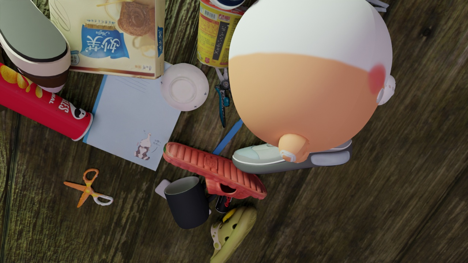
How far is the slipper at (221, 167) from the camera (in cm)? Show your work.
Edge pixels: (163, 157), (266, 190)
True size across the view: about 24.0 cm
Size in the image = sqrt((266 - 163)^2 + (190 - 157)^2) = 108 px
Focal length: about 340 px
Depth = focal length * true size / size in the image = 340 * 24.0 / 108 = 75.6 cm
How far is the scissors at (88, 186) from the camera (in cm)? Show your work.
Edge pixels: (88, 168), (107, 205)
True size across the view: about 10.1 cm
Size in the image = sqrt((107 - 88)^2 + (205 - 168)^2) = 42 px
Depth = focal length * true size / size in the image = 340 * 10.1 / 42 = 81.8 cm
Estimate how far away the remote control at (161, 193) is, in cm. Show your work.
Edge pixels: (161, 181), (209, 214)
True size across the view: about 14.5 cm
Size in the image = sqrt((209 - 161)^2 + (214 - 181)^2) = 58 px
Depth = focal length * true size / size in the image = 340 * 14.5 / 58 = 85.0 cm
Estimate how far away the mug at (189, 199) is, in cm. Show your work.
Edge pixels: (179, 179), (197, 226)
True size across the view: about 12.0 cm
Size in the image = sqrt((197 - 179)^2 + (226 - 179)^2) = 50 px
Depth = focal length * true size / size in the image = 340 * 12.0 / 50 = 81.6 cm
